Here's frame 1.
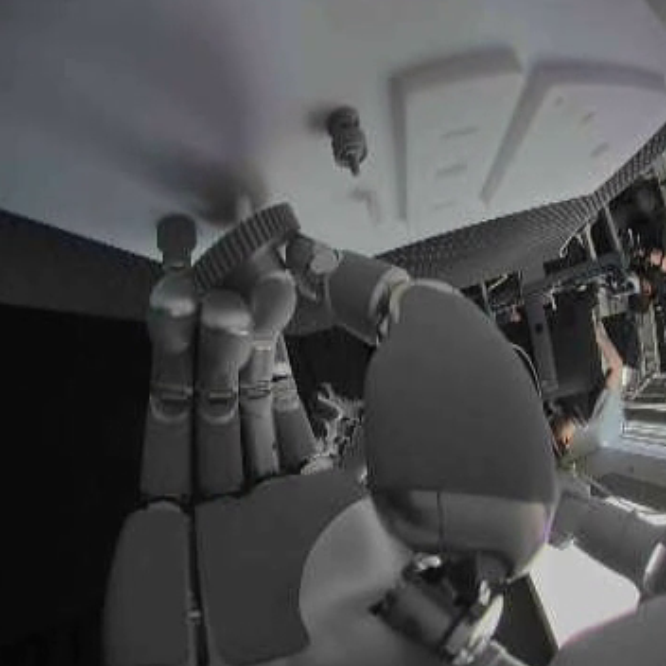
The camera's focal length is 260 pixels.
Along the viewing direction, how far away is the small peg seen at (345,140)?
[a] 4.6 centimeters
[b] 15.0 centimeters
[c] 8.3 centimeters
c

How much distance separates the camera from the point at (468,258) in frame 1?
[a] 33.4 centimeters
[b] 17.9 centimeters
a

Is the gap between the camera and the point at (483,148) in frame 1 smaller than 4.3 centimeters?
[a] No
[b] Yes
a

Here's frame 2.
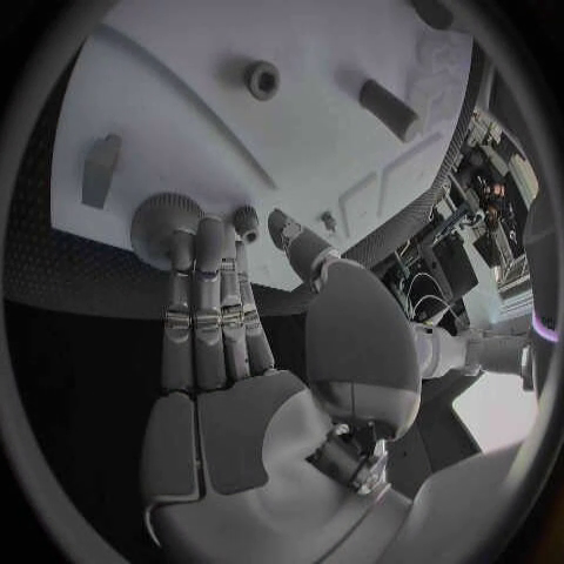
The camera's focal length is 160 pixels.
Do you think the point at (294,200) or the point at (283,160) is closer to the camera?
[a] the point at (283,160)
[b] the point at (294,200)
a

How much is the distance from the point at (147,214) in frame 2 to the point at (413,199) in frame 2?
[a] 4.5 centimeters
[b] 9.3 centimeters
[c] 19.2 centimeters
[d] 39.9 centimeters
d

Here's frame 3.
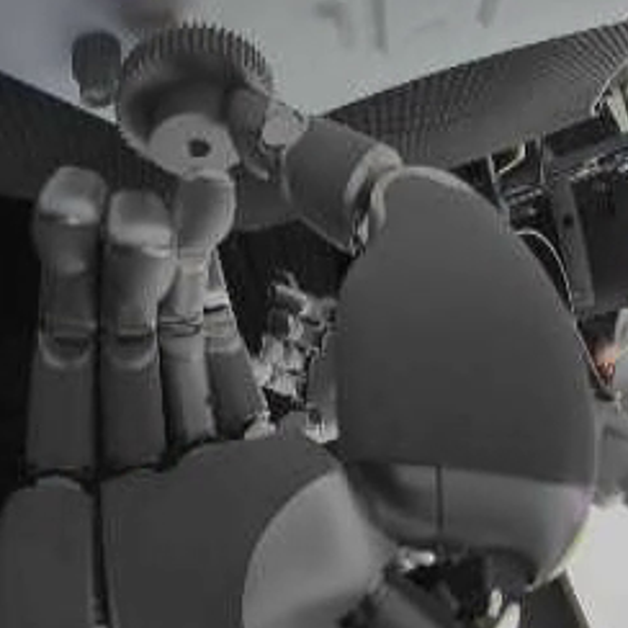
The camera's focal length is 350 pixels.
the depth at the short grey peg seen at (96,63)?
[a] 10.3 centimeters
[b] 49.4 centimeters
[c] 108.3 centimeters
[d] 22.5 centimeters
a

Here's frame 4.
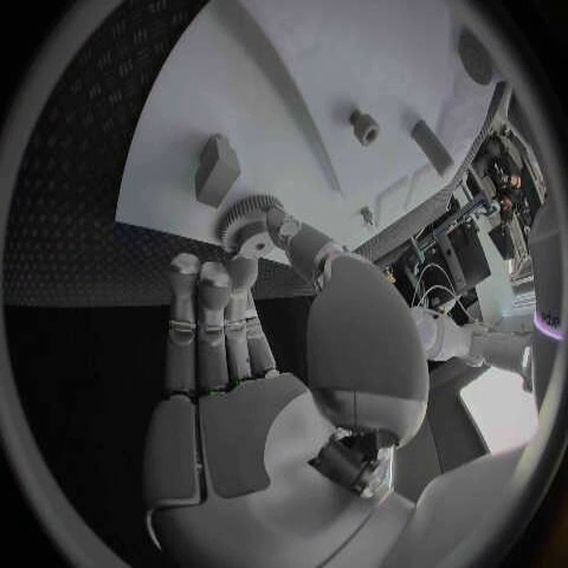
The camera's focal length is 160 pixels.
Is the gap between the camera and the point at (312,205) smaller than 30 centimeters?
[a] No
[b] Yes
b

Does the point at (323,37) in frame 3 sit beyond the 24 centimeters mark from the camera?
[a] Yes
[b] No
b

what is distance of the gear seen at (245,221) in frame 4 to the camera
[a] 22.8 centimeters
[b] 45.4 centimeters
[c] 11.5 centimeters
c

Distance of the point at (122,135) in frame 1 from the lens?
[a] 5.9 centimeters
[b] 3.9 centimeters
a

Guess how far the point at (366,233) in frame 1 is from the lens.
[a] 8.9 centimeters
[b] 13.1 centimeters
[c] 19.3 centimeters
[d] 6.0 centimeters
c

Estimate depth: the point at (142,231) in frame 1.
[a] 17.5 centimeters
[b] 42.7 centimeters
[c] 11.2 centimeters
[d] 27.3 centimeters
c

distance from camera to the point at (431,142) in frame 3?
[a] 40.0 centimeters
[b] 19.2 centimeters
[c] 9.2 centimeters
a

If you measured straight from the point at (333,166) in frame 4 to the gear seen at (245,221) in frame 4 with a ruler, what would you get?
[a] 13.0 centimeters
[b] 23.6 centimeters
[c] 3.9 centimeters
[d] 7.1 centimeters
d

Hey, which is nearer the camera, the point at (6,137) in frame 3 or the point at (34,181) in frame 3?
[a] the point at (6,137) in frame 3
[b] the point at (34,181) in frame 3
a

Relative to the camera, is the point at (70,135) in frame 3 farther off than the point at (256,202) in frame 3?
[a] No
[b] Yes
a

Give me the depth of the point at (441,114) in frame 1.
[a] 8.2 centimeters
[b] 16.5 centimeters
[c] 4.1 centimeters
a

